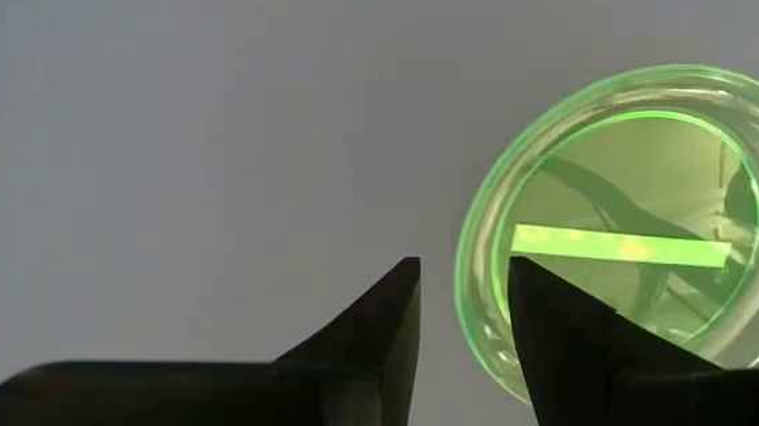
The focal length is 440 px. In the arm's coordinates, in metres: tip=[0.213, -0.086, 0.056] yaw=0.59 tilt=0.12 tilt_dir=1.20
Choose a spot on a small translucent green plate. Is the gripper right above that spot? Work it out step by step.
Small translucent green plate: pixel (635, 221)
Going straight down, the gripper lands at: (429, 195)
Offset right in the picture ≈ 0.091 m
Offset up in the picture ≈ -0.015 m
Picture right, in the arm's axes = (cos(yaw), sin(yaw)) = (cos(0.59), sin(0.59)) = (0.831, 0.556)
Picture up, in the arm's axes = (-sin(yaw), cos(yaw)) = (-0.556, 0.831)
Move = offset right · picture right + offset up · picture up = 0.091 · (0.831, 0.556) + (-0.015) · (-0.556, 0.831) = (0.084, 0.038) m
New position = tip + move = (0.213, -0.086) + (0.084, 0.038) = (0.297, -0.048) m
Distance to move = √(0.084² + 0.038²) = 0.092 m
Lined up (within 0.02 m)? 0.092 ≥ 0.02, so no
